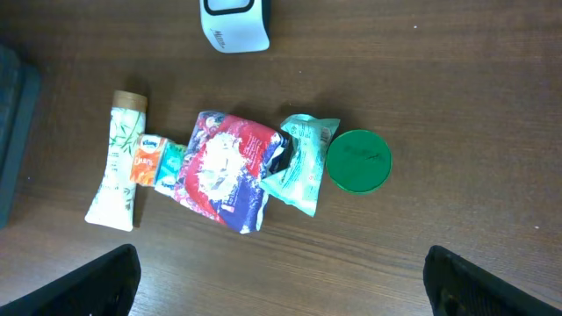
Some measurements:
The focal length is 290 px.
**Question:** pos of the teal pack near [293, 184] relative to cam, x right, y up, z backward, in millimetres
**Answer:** (19, -34, -348)

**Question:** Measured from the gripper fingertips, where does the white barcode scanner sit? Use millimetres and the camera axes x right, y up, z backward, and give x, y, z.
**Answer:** (-58, 220, -285)

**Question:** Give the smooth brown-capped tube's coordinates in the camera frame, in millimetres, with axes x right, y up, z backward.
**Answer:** (-222, 84, -430)

